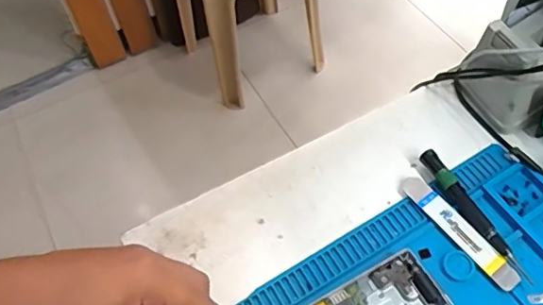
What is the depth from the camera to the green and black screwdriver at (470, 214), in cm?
44.3
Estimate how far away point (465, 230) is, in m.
0.435
